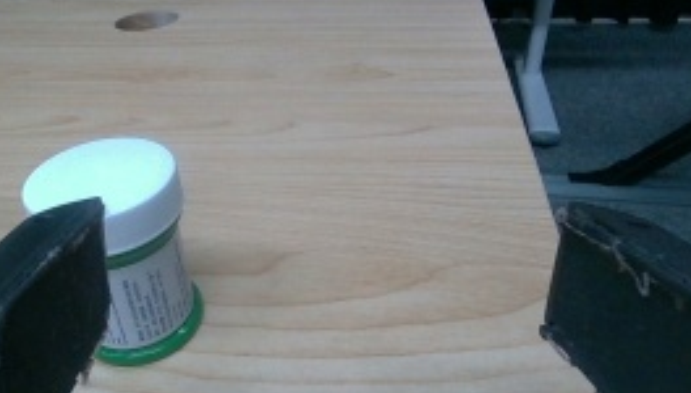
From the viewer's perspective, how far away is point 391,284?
189 mm

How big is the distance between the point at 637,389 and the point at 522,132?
0.670ft

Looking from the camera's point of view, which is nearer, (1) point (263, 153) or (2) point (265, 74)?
(1) point (263, 153)

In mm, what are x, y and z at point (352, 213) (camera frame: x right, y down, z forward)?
(2, 7, 221)

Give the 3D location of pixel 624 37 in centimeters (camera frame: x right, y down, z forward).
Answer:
(93.7, -53.9, 207.7)

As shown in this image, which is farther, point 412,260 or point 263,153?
point 263,153

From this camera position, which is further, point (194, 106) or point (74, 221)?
point (194, 106)

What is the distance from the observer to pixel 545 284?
0.190 metres

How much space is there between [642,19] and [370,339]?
2.271 m

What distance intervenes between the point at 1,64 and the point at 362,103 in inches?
9.78

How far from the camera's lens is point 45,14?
44.5 cm

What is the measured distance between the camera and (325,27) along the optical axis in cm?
39.6

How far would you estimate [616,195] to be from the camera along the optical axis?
4.279 ft

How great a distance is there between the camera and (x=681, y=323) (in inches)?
2.86

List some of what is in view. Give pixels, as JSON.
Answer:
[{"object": "white cap", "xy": [116, 239]}]

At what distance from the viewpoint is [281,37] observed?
38.2 centimetres

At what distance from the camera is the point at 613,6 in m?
2.064

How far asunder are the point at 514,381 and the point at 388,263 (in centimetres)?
5.6
